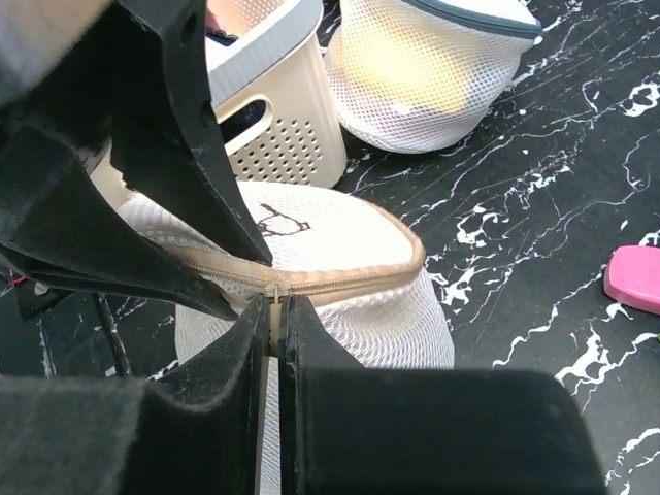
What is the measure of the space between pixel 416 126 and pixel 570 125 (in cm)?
14.6

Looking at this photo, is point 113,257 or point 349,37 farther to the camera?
point 349,37

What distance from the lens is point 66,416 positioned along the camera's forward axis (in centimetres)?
3.0

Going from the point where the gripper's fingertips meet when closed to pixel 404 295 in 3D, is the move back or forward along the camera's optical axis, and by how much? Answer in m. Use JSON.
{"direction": "forward", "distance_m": 0.034}

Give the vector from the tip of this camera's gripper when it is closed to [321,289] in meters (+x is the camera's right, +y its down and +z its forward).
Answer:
(0.014, -0.004, 0.011)

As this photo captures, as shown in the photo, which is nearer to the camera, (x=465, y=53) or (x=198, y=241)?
(x=198, y=241)

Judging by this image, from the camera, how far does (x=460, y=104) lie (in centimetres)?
38.1

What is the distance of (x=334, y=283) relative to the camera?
0.163 metres

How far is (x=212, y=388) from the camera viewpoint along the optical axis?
7.0cm

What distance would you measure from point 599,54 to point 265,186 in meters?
0.390

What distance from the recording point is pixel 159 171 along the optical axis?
14.7 centimetres

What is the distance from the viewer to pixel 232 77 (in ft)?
0.905

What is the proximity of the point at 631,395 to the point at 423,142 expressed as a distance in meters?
0.246

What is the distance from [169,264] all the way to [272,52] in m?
0.192

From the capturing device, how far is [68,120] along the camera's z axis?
10.9 centimetres

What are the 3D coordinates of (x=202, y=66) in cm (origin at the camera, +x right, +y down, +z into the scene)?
(-3.5, -5.0, 12.0)

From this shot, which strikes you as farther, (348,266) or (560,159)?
(560,159)

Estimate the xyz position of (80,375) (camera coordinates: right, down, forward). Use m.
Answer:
(-0.239, 0.123, 0.411)

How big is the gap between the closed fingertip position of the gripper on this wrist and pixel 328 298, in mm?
21

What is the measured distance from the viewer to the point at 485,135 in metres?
0.435

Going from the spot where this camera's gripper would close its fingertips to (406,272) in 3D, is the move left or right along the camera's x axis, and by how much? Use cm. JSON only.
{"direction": "right", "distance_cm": 4.8}

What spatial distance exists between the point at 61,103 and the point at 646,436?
360mm

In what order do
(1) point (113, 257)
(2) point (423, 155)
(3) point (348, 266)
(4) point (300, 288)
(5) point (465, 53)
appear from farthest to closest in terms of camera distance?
(2) point (423, 155) → (5) point (465, 53) → (3) point (348, 266) → (4) point (300, 288) → (1) point (113, 257)

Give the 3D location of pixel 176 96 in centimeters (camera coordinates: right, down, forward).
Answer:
(-4.0, -3.9, 11.4)

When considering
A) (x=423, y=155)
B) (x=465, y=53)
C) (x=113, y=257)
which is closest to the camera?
(x=113, y=257)

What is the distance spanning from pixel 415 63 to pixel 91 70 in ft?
1.041

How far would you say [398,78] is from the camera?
37.9 centimetres
